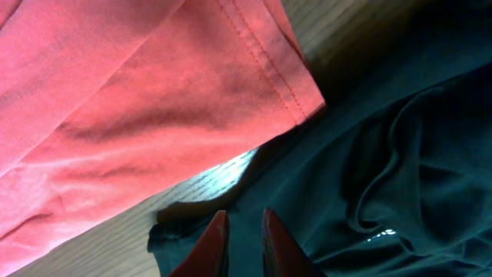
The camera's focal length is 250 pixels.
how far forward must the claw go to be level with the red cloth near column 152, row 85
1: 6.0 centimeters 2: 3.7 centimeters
1
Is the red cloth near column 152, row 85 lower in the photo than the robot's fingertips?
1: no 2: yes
1
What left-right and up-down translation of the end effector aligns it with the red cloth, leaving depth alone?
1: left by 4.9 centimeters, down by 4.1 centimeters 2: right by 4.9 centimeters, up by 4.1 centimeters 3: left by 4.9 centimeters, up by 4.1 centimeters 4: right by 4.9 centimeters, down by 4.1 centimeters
3
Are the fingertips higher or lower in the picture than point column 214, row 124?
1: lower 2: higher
1
